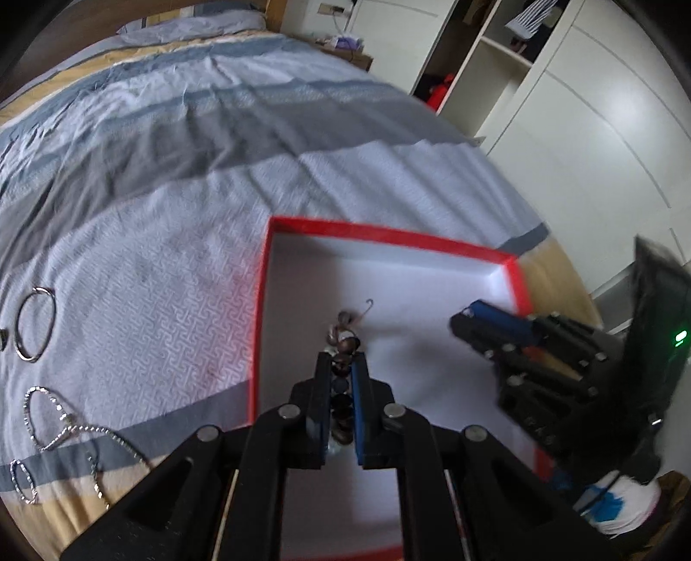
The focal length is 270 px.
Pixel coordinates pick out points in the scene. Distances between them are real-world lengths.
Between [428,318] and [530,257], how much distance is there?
173 millimetres

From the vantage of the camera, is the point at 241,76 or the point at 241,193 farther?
the point at 241,76

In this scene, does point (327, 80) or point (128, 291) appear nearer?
point (128, 291)

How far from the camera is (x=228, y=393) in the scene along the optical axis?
0.14 metres

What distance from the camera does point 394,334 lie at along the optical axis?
0.597 feet

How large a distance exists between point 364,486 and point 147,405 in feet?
0.46

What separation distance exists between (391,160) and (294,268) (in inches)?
7.24

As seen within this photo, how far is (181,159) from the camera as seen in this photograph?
207 millimetres

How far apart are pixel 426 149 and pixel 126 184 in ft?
1.19

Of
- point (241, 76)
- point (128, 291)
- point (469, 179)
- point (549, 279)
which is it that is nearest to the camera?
point (128, 291)

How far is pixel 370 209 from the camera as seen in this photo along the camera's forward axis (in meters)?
0.23

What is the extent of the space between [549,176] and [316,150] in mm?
992

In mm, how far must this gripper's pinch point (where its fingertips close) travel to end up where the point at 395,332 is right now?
65

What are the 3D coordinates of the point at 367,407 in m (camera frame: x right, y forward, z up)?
(0.008, 0.080, -0.038)

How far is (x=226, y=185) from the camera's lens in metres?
0.20

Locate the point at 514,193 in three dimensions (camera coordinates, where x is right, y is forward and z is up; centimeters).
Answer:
(28.3, 34.8, 15.9)

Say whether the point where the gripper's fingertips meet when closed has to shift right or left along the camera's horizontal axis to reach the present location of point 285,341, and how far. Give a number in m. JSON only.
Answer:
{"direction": "left", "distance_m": 0.035}

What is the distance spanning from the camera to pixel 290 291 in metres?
0.18

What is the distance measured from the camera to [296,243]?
0.18 meters

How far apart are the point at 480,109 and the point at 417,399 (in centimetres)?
165.6

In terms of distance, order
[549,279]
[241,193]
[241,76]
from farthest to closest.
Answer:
[241,76], [549,279], [241,193]

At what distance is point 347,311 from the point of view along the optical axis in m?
0.18

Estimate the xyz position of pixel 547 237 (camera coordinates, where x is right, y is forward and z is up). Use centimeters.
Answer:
(33.3, 33.0, 8.5)

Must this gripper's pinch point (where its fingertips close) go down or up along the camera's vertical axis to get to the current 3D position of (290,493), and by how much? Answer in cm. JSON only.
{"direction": "down", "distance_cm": 8.2}

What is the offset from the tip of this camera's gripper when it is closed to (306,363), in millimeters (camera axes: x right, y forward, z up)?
(-22, 27, -10)

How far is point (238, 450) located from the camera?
0.07m
